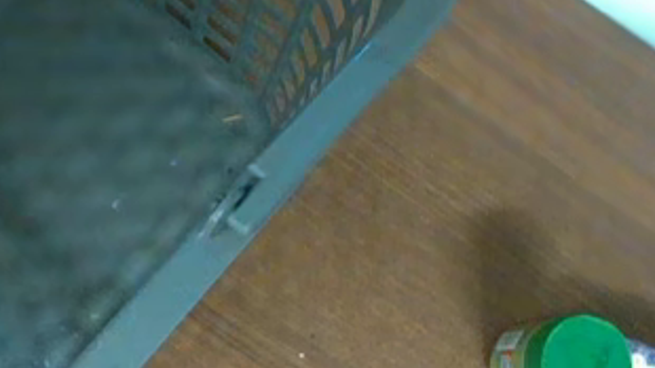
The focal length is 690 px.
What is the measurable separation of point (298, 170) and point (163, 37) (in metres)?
0.312

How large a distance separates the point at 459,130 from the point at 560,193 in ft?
0.324

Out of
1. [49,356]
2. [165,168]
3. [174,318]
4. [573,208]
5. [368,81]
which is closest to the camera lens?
[174,318]

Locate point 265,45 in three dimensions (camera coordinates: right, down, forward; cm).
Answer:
(-4.0, -8.6, 44.6)

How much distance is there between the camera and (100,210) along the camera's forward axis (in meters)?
0.463

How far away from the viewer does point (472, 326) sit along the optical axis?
0.524 m

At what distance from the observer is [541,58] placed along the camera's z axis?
0.602 m

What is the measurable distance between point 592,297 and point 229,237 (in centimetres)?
41.5

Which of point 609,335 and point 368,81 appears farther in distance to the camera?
point 609,335

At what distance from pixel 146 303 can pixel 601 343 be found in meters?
0.342

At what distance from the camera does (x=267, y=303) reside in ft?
1.638

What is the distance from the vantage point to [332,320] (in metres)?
0.505

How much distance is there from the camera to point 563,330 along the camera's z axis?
1.469ft

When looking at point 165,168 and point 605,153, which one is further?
point 605,153

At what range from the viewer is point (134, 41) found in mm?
500

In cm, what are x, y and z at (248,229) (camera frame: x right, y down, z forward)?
(-2.6, 1.5, 22.3)

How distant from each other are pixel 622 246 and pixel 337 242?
23.9 cm

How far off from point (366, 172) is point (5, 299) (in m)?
0.277

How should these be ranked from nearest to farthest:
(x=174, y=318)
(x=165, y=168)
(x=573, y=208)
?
(x=174, y=318) < (x=165, y=168) < (x=573, y=208)

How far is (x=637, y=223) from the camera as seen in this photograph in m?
0.576

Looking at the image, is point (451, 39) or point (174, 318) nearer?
point (174, 318)

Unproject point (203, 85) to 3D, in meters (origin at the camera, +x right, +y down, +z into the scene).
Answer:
(-0.089, -0.069, 0.502)

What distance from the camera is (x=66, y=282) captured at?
17.55 inches
